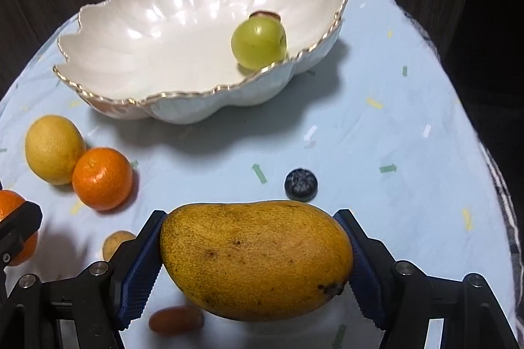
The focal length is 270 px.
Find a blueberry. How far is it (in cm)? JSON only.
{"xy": [302, 182], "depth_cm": 16.4}
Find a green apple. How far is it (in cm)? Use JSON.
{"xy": [260, 37], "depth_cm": 20.2}
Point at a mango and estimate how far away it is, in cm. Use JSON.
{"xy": [262, 259], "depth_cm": 8.2}
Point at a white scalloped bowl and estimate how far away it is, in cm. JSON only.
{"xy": [148, 51], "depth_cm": 27.6}
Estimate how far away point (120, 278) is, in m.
0.069
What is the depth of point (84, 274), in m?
0.067
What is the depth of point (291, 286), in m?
0.078
